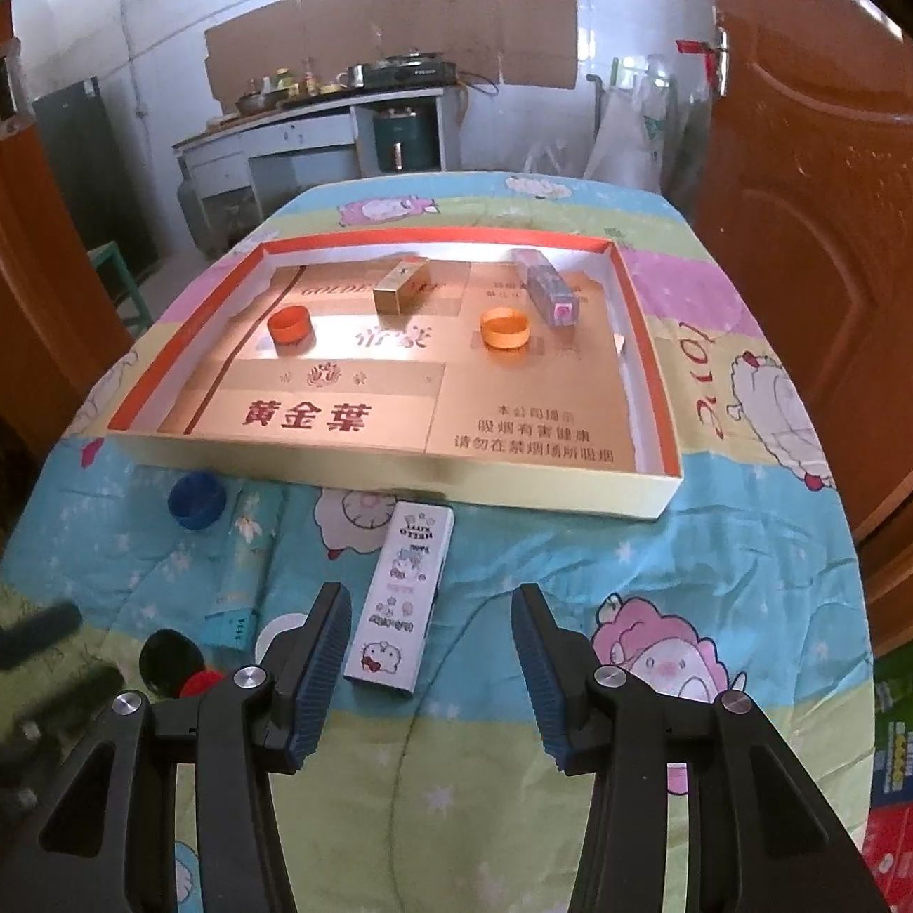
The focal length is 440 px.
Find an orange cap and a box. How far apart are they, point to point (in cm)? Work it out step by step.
Orange cap: pixel (288, 324), depth ≈ 26.1 cm
Box: pixel (385, 654), depth ≈ 14.5 cm
Offset across the image ≈ 18.2 cm
Depth offset = 26.1 - 14.5 = 11.6 cm
Total distance = √(offset across the image² + depth offset²) = √(18.2² + 11.6²) = 21.6 cm
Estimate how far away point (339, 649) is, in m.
0.104
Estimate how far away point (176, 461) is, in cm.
20.8
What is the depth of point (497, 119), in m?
1.390
